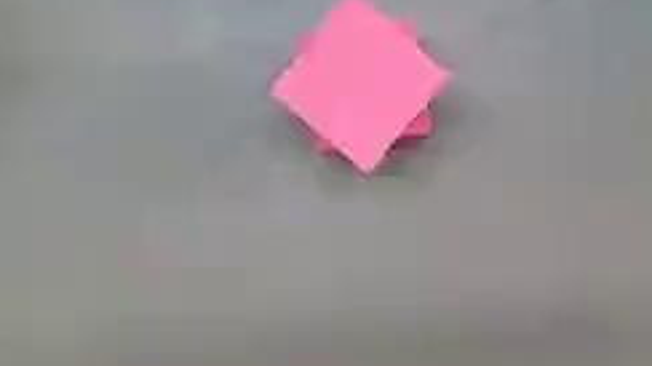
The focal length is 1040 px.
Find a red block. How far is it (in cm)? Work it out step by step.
Location: (362, 84)
Edge pixels: (313, 136), (415, 34)
Size in the image = √((415 - 313)² + (136 - 34)²) = 144 px
Actual size ≈ 6.6 cm
Distance from the camera = focal length · actual size / size in the image = 1040 · 6.6 / 144 = 47.7 cm
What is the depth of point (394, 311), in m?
0.615
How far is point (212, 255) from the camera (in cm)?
60.7
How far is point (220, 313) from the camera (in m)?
0.612
